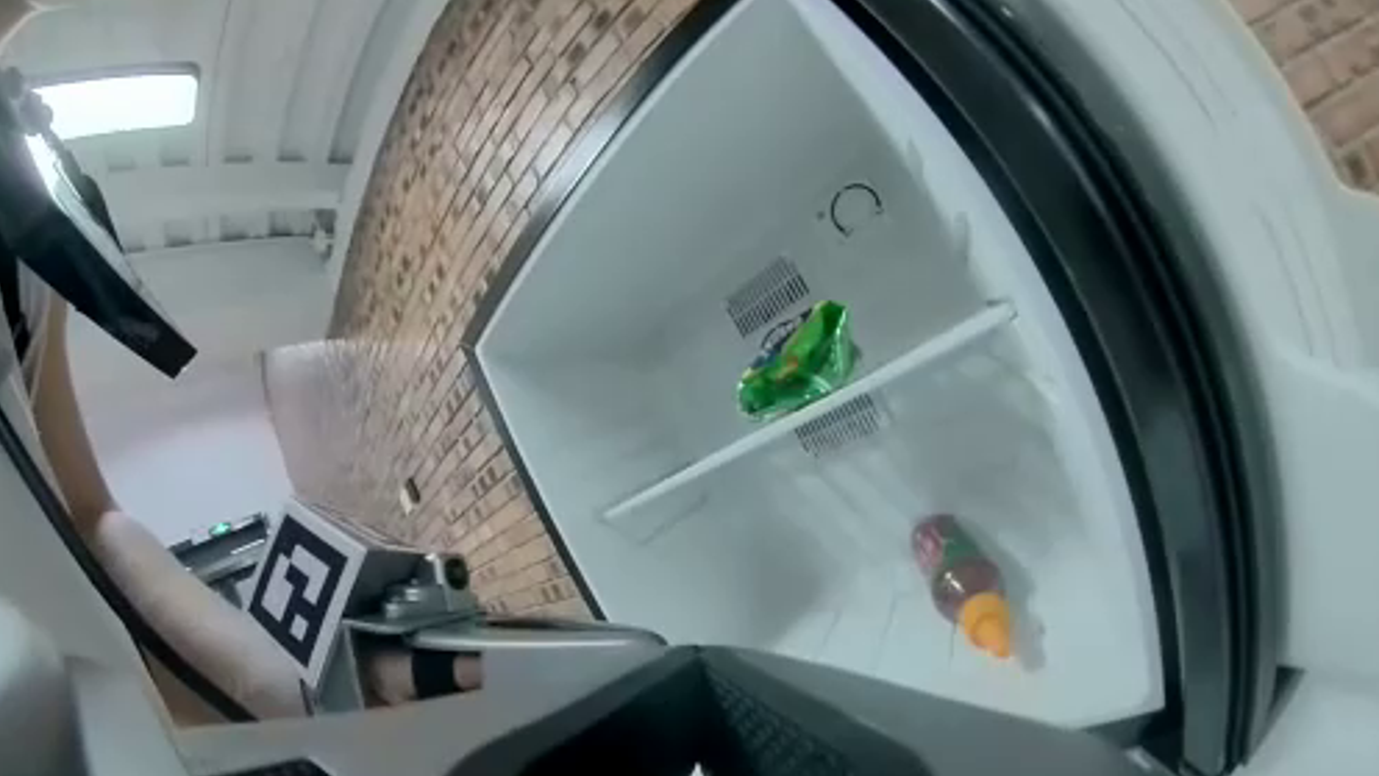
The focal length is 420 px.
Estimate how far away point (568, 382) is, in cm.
41.4
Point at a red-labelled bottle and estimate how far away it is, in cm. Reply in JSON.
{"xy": [960, 579], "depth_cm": 26.0}
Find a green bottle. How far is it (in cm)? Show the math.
Pixel: (793, 360)
Endpoints: (753, 419), (849, 323)
Span in the image = √((849 − 753)² + (419 − 323)²) = 136 px
Real span ≈ 8.7 cm
Distance from the camera = focal length × real span ÷ span in the image = 420 × 8.7 ÷ 136 = 26.9 cm
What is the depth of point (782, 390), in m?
0.263
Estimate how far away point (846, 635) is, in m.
0.362
